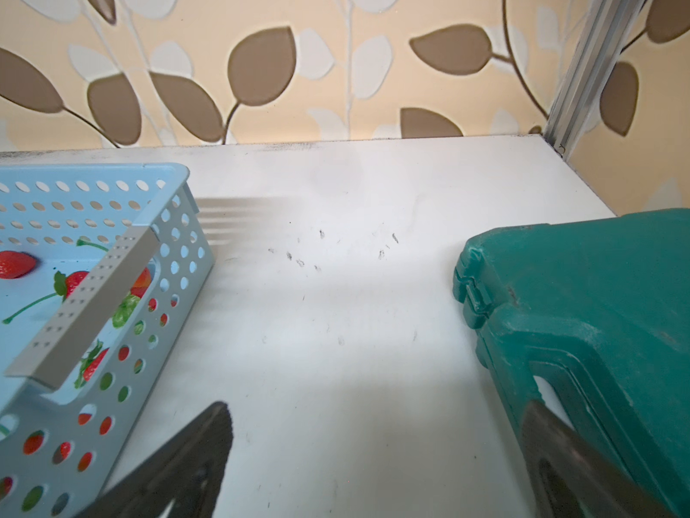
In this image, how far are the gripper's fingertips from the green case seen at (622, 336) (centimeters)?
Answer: 14 cm
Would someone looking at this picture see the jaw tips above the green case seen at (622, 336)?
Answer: no
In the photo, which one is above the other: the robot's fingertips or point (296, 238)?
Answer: point (296, 238)
